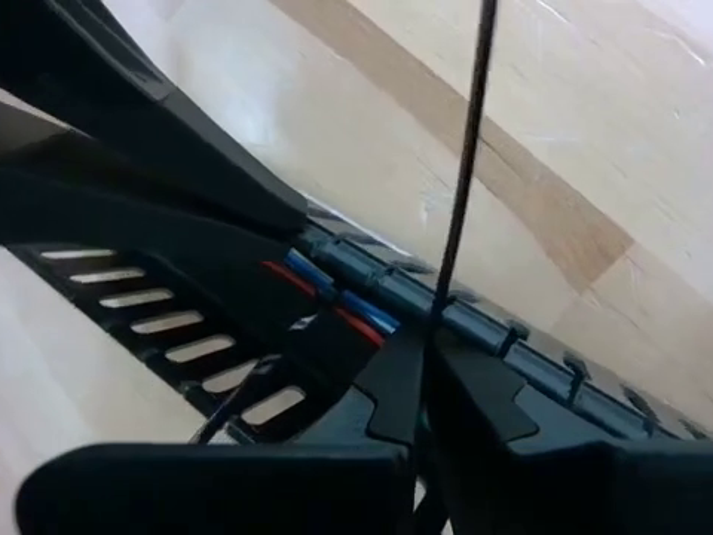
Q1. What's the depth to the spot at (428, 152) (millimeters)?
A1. 139 mm

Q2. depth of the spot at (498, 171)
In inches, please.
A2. 5.1 in

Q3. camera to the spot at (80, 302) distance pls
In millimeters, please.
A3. 139 mm

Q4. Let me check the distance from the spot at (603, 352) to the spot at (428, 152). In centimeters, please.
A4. 7.3 cm

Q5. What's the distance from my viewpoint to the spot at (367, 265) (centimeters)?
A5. 11.6 cm

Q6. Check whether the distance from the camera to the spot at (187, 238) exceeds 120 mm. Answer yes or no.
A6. no

